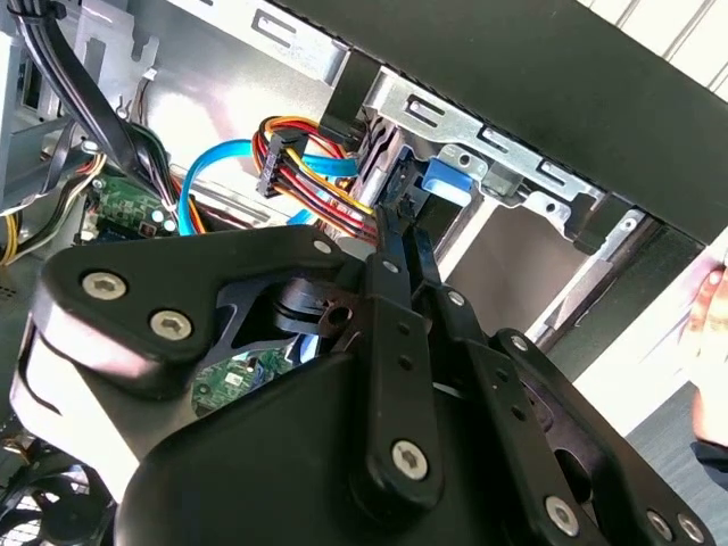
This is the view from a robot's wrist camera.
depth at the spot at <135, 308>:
7cm
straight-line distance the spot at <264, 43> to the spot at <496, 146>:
7cm
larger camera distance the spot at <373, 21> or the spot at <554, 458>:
the spot at <373, 21>
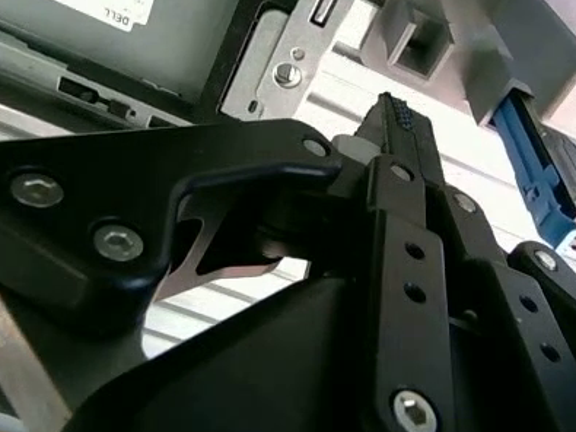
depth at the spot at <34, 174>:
8cm
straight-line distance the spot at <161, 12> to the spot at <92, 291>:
15cm
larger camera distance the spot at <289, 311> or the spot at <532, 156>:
the spot at <532, 156>
